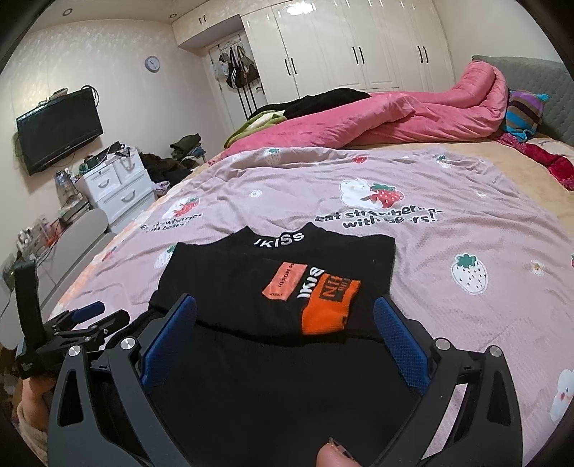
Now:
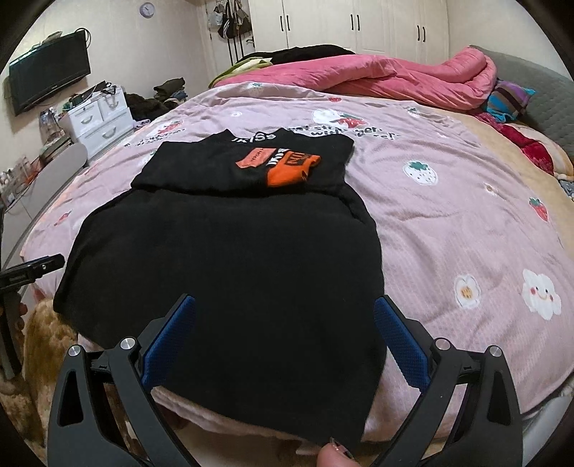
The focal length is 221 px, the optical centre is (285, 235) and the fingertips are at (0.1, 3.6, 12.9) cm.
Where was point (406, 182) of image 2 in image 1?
[456, 298]
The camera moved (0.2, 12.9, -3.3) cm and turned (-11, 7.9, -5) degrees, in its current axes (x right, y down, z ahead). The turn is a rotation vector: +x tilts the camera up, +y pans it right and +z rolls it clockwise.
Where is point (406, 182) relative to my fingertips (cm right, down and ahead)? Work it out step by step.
In image 1: (456, 298)
Lens distortion: too large to triangulate
Depth by eye ≈ 28.1 cm
Right of the camera ≈ 17.8 cm
Down from the camera ≈ -7.8 cm
Offset = (right, down, depth) − fingertips = (17.8, -7.8, 28.1) − (0.1, 3.6, 12.9) = (17.7, -11.4, 15.2) cm
Between the fingers? no
